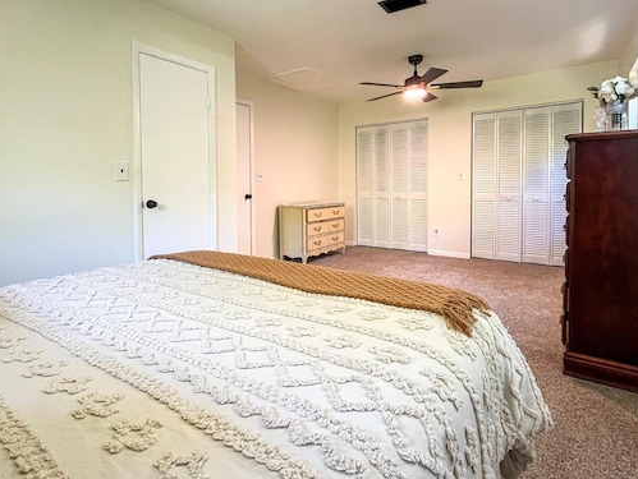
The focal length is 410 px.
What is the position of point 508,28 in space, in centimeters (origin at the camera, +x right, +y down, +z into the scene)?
(168, -188, 385)

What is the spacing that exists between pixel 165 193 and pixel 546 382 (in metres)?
2.89

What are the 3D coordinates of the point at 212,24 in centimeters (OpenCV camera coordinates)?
(-90, -180, 354)

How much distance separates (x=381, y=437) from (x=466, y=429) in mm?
262

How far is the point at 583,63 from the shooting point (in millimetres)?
4966

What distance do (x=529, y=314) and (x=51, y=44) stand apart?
395 centimetres

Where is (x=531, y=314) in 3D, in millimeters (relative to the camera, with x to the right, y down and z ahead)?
(1735, 624, 3454)

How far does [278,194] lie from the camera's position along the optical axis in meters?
5.80

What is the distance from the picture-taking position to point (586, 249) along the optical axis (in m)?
2.34

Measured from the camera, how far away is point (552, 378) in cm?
235

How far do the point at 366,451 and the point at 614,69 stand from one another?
576 centimetres

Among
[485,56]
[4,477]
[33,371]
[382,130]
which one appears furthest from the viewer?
[382,130]

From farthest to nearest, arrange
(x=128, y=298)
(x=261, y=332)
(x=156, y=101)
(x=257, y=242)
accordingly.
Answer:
(x=257, y=242) > (x=156, y=101) > (x=128, y=298) > (x=261, y=332)

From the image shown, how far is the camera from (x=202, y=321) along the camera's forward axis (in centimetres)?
111

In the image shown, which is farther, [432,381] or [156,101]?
[156,101]

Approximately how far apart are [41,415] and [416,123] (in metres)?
6.39

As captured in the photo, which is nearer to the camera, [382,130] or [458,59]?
[458,59]

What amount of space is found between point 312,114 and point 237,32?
2776 millimetres

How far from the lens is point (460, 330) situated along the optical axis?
107cm

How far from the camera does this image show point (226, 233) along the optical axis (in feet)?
12.4

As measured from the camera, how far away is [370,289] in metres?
1.38

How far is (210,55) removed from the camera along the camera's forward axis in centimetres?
362

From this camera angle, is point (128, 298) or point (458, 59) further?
point (458, 59)
